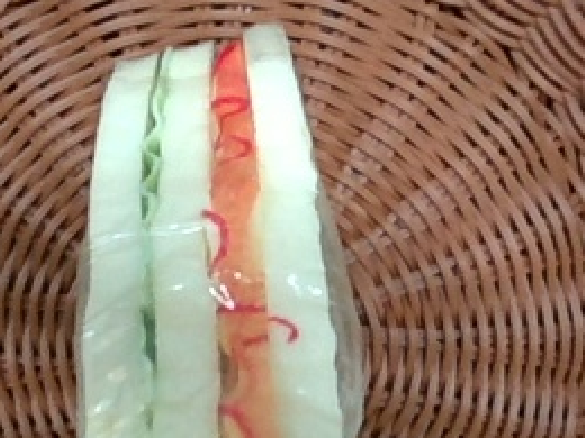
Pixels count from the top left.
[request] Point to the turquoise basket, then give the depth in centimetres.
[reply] This photo doesn't show any turquoise basket.
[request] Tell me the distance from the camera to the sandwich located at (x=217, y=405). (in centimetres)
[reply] 15.4 centimeters.
